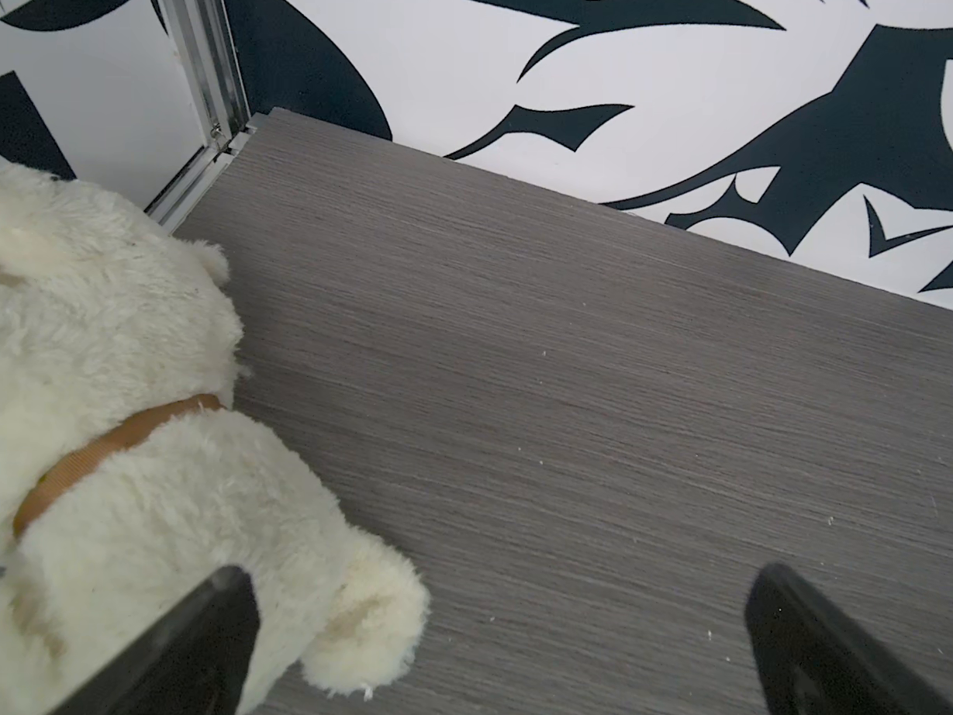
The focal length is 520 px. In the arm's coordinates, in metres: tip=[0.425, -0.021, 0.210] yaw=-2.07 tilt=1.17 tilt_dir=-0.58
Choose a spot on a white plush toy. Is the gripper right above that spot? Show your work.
White plush toy: at (5, 363)
Going straight down, the gripper lands at: (419, 702)
Gap right in the picture ≈ -0.164 m
Gap up in the picture ≈ 0.085 m
Picture right, in the arm's axes = (cos(yaw), sin(yaw)) = (cos(-2.07), sin(-2.07)) = (-0.479, -0.878)
Picture up, in the arm's axes = (-sin(yaw), cos(yaw)) = (0.878, -0.479)
Move = gap right × picture right + gap up × picture up = -0.164 × (-0.479, -0.878) + 0.085 × (0.878, -0.479) = (0.153, 0.103) m
New position = tip + move = (0.425, -0.021) + (0.153, 0.103) = (0.578, 0.082) m
Distance to move = √(0.153² + 0.103²) = 0.184 m
Lined up (within 0.02 m)? 0.184 ≥ 0.02, so no
